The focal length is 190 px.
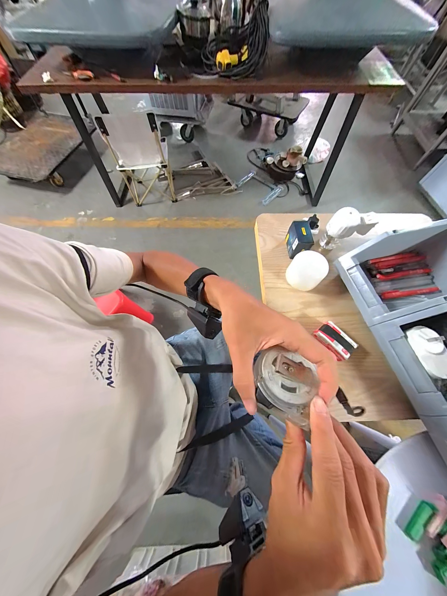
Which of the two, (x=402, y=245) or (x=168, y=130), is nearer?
(x=402, y=245)

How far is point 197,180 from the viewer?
173.8 centimetres

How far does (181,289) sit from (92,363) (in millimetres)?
156

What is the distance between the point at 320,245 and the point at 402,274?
0.618ft

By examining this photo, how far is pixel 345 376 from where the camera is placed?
14.44 inches

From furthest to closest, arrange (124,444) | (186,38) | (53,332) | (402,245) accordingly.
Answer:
(186,38) > (402,245) > (124,444) > (53,332)

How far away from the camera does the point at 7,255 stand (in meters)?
0.177

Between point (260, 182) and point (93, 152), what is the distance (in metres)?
1.266

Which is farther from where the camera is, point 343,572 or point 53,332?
point 53,332

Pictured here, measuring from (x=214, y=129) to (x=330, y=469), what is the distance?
279.3cm

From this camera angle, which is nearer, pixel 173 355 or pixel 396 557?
pixel 396 557

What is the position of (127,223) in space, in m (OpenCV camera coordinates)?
(-0.751, -0.580, 1.486)

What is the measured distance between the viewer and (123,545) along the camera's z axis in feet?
0.936

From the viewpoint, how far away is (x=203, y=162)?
1.773 m

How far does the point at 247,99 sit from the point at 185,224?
1428mm

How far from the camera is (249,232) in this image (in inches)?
58.25

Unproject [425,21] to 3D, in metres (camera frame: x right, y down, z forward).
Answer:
(0.828, -1.134, 0.778)

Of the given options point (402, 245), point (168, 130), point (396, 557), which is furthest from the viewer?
point (168, 130)

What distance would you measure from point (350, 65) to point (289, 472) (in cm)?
167.6

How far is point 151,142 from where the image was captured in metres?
1.197

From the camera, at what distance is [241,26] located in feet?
3.100

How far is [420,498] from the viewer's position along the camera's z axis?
0.976 feet

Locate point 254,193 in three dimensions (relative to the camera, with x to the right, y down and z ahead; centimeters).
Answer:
(26.0, -88.9, 160.8)
